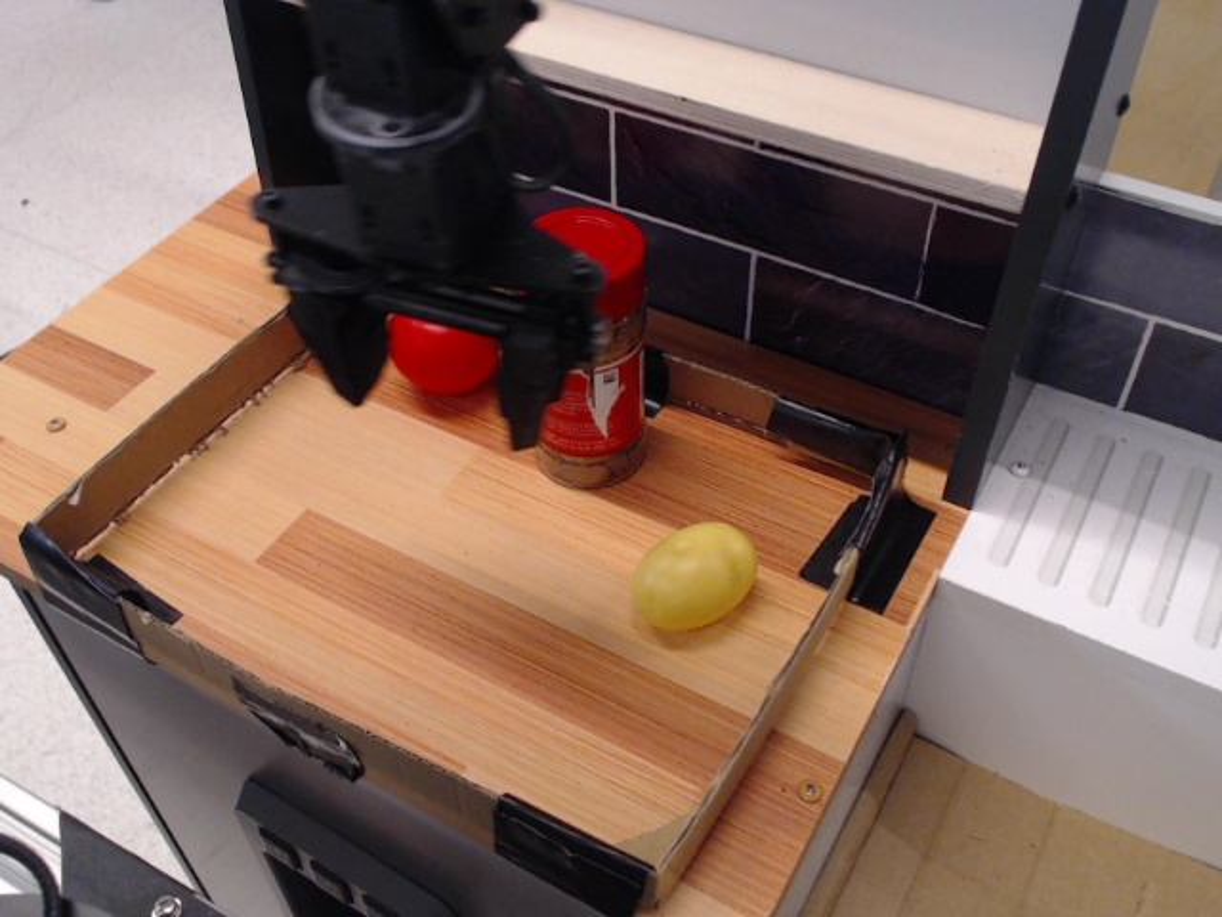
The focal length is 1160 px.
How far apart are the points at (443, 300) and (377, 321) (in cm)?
4.9
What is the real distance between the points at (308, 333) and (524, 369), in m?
0.068
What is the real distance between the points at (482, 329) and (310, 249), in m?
0.053
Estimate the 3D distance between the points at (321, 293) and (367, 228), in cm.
3.3
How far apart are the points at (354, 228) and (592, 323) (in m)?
0.068
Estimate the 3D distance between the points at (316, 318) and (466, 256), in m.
0.054
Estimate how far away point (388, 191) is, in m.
0.289
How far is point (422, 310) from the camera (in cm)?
32.9
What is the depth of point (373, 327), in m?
0.363
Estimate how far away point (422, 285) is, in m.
0.328
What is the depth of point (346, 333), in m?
0.346
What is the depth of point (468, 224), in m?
0.308
